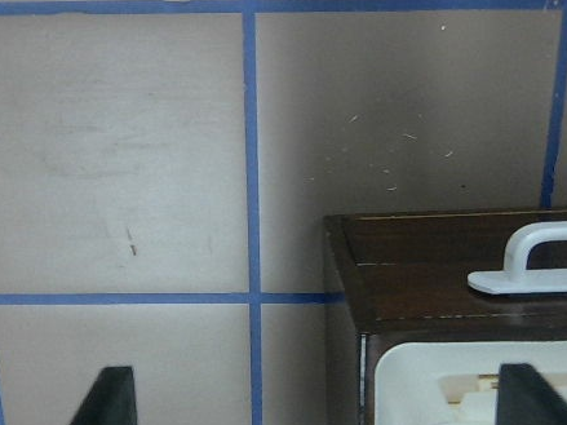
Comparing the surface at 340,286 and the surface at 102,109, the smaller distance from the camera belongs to the surface at 340,286.
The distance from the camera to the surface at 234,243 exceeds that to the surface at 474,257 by 4.3in.
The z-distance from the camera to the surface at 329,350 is 19.1in.
